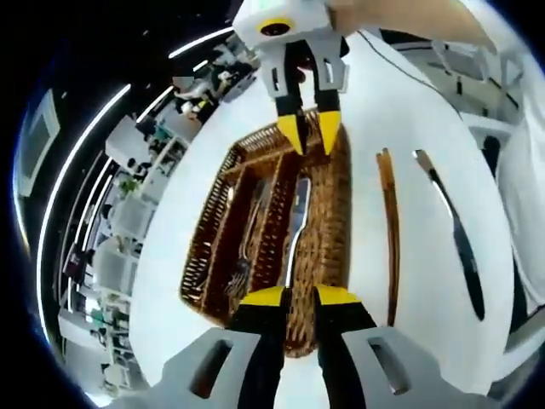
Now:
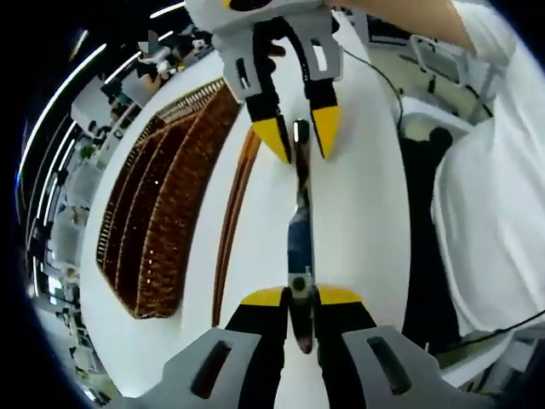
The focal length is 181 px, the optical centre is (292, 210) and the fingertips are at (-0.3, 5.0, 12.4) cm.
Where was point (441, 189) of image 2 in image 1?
[503, 192]
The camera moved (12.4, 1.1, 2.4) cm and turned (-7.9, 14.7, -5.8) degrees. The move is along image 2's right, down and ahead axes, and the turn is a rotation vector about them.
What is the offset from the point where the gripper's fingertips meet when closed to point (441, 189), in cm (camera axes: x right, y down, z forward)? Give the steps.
Match in image 1: (503, 192)
Lens distortion: too large to triangulate
Depth ≈ 19.1 cm
Right of the camera ≈ 21.2 cm
Down from the camera ≈ -3.0 cm
From the fingertips = (right, down, depth) − fingertips = (21.2, -3.0, 19.1) − (-0.3, 5.0, 12.4) = (21.5, -8.0, 6.7) cm
If I closed now, would that point be between the fingertips? no
